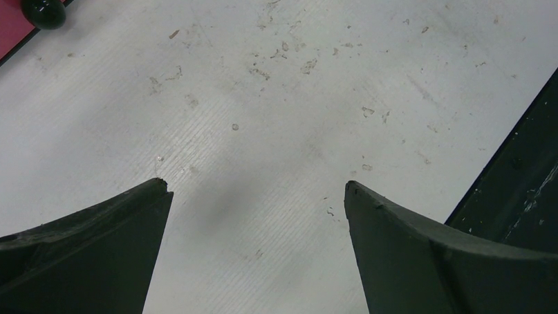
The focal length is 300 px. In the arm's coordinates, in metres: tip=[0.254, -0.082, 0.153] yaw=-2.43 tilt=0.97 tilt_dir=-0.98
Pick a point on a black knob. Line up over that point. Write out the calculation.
Black knob: pixel (41, 5)
Where the gripper would land: (236, 180)
Gap right in the picture ≈ -0.161 m
Gap up in the picture ≈ 0.141 m
Picture right, in the arm's axes = (cos(yaw), sin(yaw)) = (cos(-2.43), sin(-2.43)) = (-0.757, -0.653)
Picture up, in the arm's axes = (-sin(yaw), cos(yaw)) = (0.653, -0.757)
Move = gap right × picture right + gap up × picture up = -0.161 × (-0.757, -0.653) + 0.141 × (0.653, -0.757) = (0.214, -0.002) m
Target = tip + move = (0.254, -0.082) + (0.214, -0.002) = (0.468, -0.084) m
Length of the move = √(0.214² + (-0.002)²) = 0.214 m
Lined up to begin with (within 0.02 m)? 0.214 ≥ 0.02, so no
